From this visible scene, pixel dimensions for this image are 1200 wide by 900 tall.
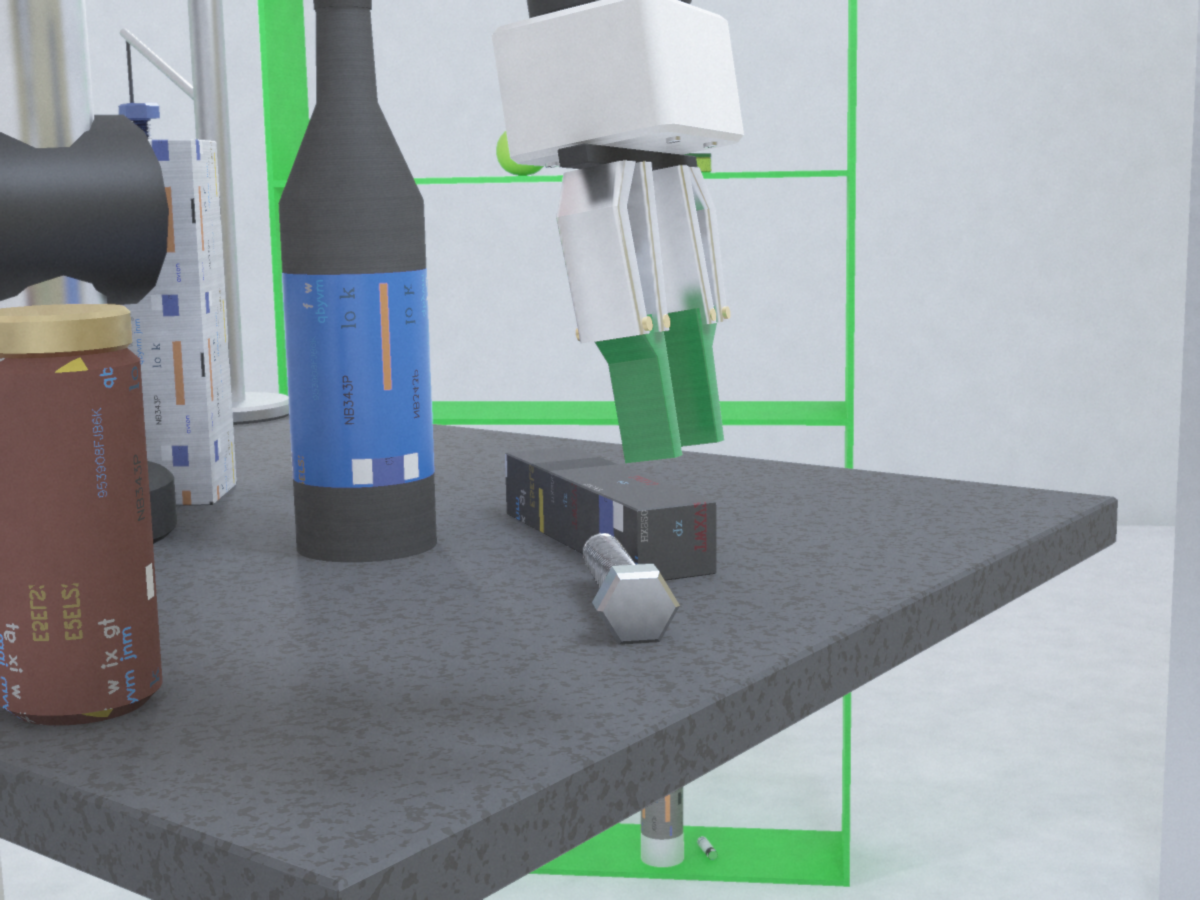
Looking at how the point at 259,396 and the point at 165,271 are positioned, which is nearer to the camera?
the point at 165,271

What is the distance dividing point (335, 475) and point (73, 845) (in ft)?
1.04

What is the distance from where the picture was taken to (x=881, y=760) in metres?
2.59

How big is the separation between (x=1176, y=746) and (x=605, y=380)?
2572 millimetres

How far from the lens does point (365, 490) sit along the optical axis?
2.704 feet

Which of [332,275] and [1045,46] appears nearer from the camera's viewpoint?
[332,275]

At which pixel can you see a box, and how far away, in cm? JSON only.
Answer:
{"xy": [612, 507], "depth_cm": 79.5}

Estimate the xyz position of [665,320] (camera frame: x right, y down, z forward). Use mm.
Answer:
(21, -42, 513)

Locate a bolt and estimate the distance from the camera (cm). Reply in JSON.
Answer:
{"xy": [628, 593], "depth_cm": 67.2}

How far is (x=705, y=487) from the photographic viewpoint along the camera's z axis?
100.9 cm

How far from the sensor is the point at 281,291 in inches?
83.06

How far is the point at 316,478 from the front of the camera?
2.717 ft

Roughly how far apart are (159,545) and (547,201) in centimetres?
349.4

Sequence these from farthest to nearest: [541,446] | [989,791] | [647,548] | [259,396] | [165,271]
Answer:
[989,791], [259,396], [541,446], [165,271], [647,548]

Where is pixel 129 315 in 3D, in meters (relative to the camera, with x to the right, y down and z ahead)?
(-0.175, -0.050, 0.591)

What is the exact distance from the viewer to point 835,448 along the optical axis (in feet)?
14.13

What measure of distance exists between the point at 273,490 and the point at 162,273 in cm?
15.8

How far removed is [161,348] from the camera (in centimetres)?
96.6

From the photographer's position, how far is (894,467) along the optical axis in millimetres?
4296
